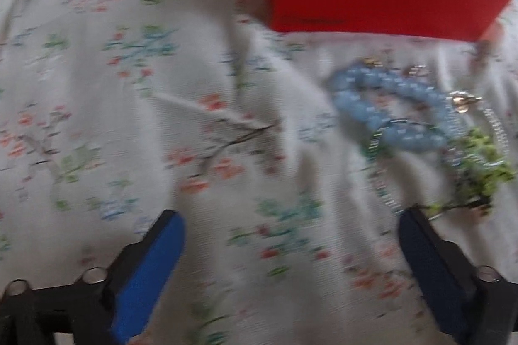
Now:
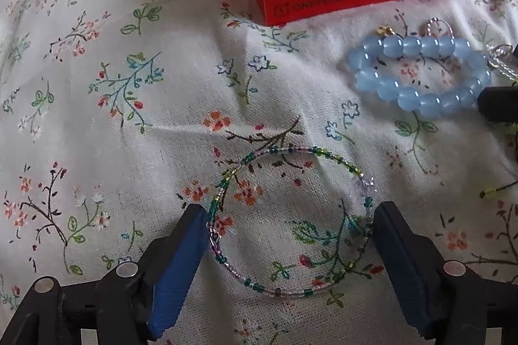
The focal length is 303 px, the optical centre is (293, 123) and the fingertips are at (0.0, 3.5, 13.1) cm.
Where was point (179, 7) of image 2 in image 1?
out of view
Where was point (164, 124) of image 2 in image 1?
[165, 94]
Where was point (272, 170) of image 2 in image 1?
[250, 156]
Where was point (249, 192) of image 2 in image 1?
[226, 168]
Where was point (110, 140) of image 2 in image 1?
[114, 97]
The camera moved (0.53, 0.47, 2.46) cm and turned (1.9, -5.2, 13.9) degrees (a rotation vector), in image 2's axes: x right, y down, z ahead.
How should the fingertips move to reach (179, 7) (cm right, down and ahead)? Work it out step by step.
Same point in image 1: out of view, so can't triangulate
Depth by eye ≈ 16.4 cm
Right of the camera ≈ -6.9 cm
Down from the camera ≈ -7.0 cm
From the fingertips = (right, down, depth) − fingertips = (-6.9, -7.0, 16.4) − (0.0, 3.5, 13.1) = (-6.9, -10.5, 3.3) cm
Between the fingers? no
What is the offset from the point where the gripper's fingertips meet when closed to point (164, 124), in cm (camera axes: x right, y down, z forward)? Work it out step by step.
Same point in image 1: (165, 94)
Lens distortion: small
Without the rotation = (165, 94) rotated by (-1.9, 5.2, -13.9) degrees = (194, 132)
Parallax in x = 194 − 164 = 30 px
Pixels from centre = 194 − 293 = -99 px
Depth = (focal length × move right − pixels from centre × move ahead) ÷ parallax = (303 × 0.53 − (-99) × 2.46) ÷ 30 = (160.59 − (-243.54)) ÷ 30 = 404.13 ÷ 30 = 13.5 cm
Right of the camera ≈ -6.2 cm
Down from the camera ≈ 0.0 cm
From the fingertips = (right, down, depth) − fingertips = (-6.2, 0.0, 13.5) − (0.0, 3.5, 13.1) = (-6.2, -3.5, 0.4) cm
Between the fingers? no
